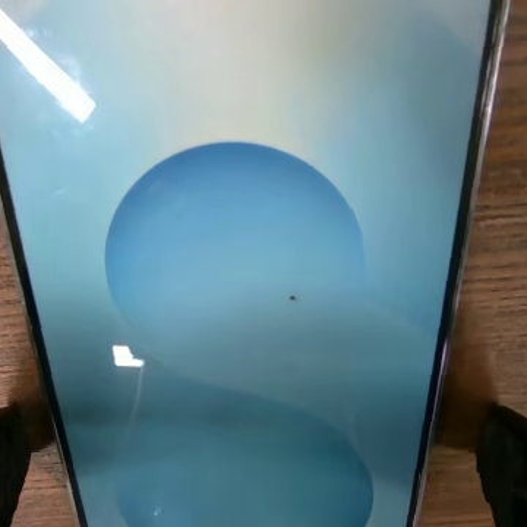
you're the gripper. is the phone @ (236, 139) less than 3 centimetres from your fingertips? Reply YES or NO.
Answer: NO
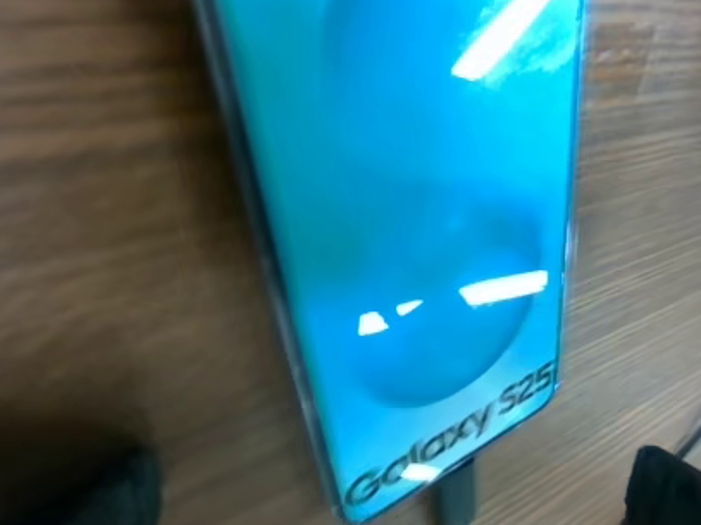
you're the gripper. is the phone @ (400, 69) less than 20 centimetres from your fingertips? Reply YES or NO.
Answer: YES
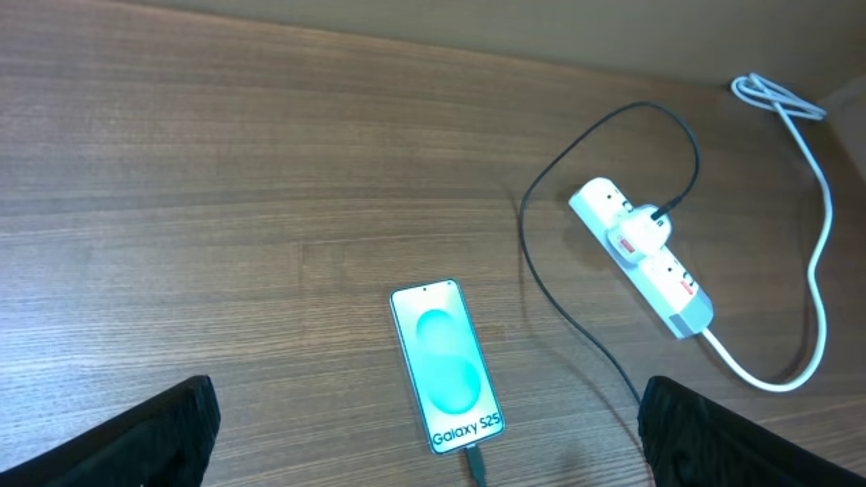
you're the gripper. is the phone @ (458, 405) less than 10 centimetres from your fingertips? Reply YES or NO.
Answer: NO
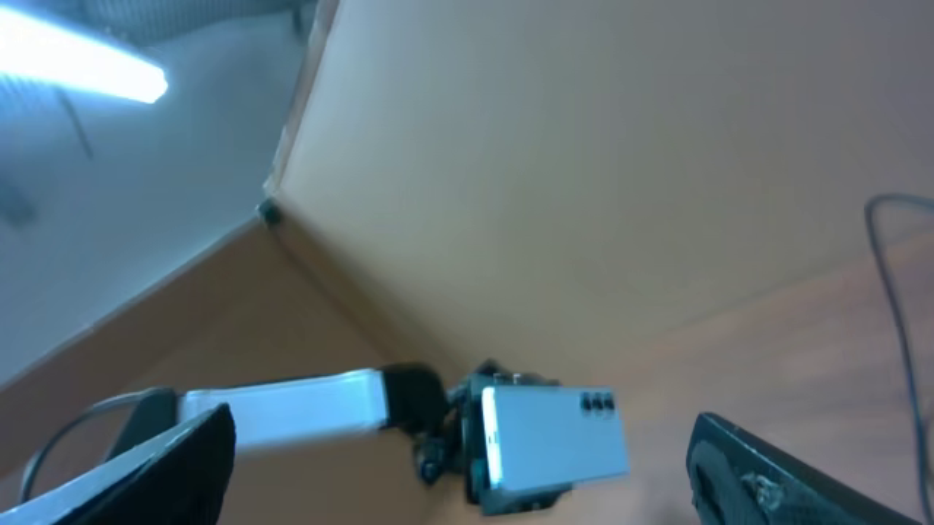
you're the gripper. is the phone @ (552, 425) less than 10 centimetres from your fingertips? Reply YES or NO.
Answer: NO
